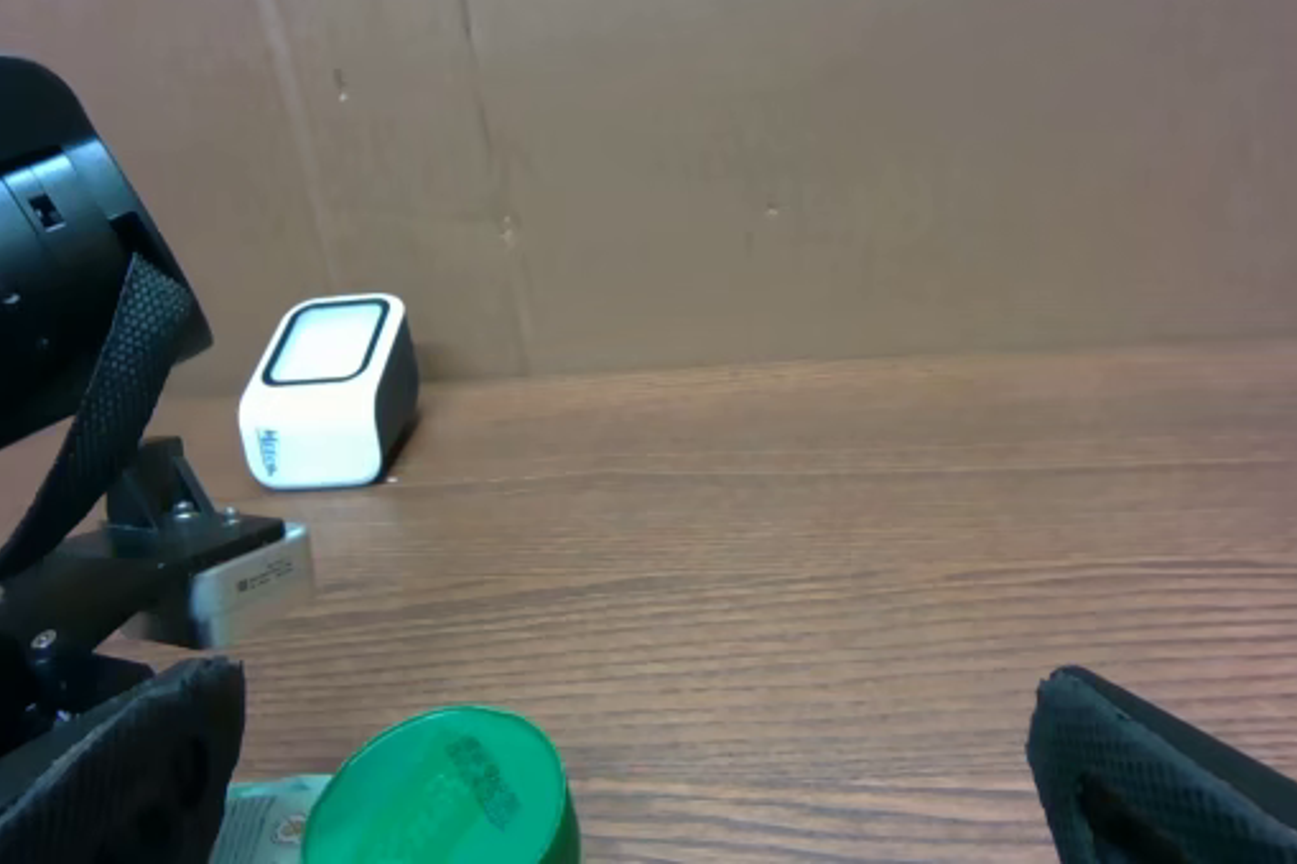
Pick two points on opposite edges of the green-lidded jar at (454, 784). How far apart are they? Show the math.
Real size: about 6.2 cm
Edges: (329, 784), (566, 784)
Size in pixels = 566 - 329 = 237 px
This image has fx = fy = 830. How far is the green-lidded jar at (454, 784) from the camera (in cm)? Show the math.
Distance from the camera = focal length * real size / size in pixels = 830 * 6.2 / 237 = 21.7 cm
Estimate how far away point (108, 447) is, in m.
0.18
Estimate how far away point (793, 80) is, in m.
0.54
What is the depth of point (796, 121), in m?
0.55
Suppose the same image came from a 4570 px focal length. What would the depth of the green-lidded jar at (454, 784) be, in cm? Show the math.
Distance from the camera = focal length * real size / size in pixels = 4570 * 6.2 / 237 = 119.6 cm
